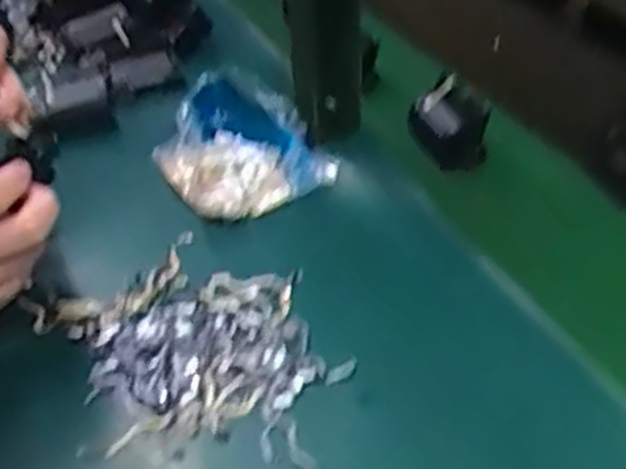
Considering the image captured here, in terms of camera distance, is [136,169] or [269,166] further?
[136,169]

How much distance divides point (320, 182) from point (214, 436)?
240mm

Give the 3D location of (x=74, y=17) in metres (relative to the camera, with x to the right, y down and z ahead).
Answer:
(-0.251, -0.228, 0.890)

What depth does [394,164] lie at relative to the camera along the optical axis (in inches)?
26.09

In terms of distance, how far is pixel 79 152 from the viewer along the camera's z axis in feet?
2.30

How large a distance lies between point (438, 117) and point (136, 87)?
1.008ft

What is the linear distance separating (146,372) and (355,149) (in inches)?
9.88

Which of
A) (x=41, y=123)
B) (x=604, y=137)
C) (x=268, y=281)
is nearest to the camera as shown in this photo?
(x=268, y=281)

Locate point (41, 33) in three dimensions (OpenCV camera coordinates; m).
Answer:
(-0.294, -0.218, 0.920)

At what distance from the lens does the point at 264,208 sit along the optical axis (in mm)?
609

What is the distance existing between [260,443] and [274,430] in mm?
11

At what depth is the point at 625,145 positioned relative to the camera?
594mm

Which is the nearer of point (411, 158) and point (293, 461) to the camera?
point (293, 461)

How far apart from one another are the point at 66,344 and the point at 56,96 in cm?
28.3

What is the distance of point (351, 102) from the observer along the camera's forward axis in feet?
2.14

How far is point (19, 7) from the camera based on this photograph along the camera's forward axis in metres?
1.08

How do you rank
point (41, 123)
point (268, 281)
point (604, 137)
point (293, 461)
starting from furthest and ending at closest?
point (41, 123), point (604, 137), point (268, 281), point (293, 461)

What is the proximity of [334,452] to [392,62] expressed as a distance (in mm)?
415

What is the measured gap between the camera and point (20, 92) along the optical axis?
0.53 meters

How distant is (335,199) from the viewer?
2.109 feet

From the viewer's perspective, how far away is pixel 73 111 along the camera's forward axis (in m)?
0.73

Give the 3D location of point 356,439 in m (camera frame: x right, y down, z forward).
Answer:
(0.023, 0.107, 0.438)

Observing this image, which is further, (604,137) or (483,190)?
(483,190)
